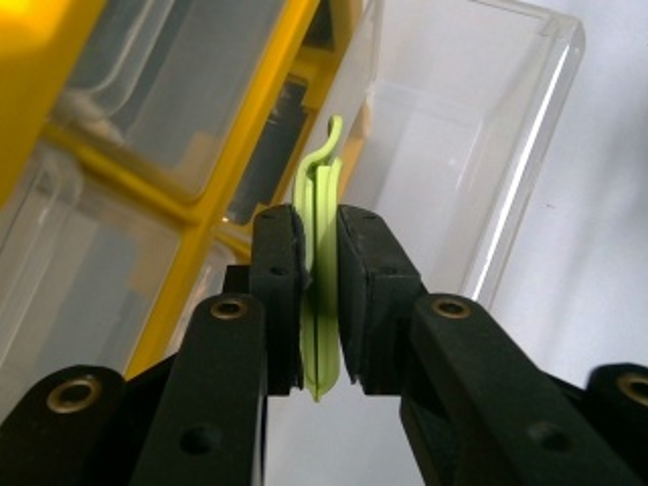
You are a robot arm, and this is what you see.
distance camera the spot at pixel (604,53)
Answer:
367 mm.
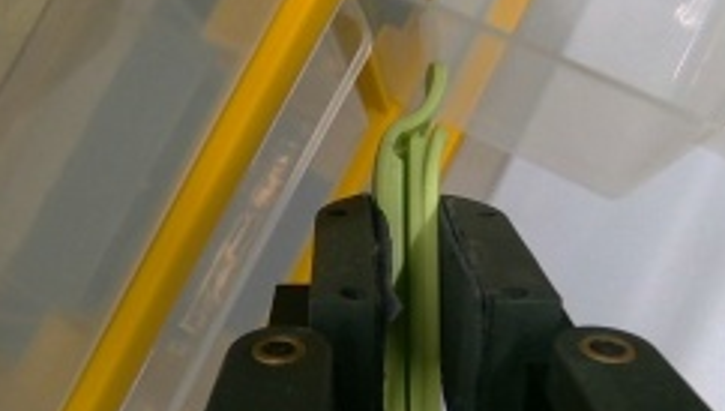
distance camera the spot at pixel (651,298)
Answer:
312 mm.
